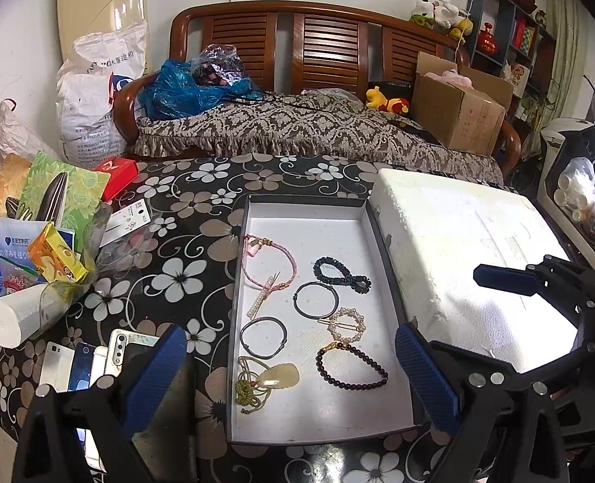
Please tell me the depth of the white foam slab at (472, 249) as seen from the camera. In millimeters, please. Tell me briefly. Depth: 235 millimeters.
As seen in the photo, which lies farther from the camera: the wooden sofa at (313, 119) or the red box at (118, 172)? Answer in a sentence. The wooden sofa, it's more distant.
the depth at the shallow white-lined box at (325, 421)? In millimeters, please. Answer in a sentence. Its depth is about 199 millimeters.
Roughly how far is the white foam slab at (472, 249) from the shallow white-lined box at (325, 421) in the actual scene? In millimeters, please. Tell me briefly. ~232 millimeters
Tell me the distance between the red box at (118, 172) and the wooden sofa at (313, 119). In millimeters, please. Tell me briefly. Estimated: 730 millimeters.
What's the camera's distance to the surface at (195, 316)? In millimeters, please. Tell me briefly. About 264 millimeters.
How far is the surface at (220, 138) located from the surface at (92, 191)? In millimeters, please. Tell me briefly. Estimated: 606 millimeters.
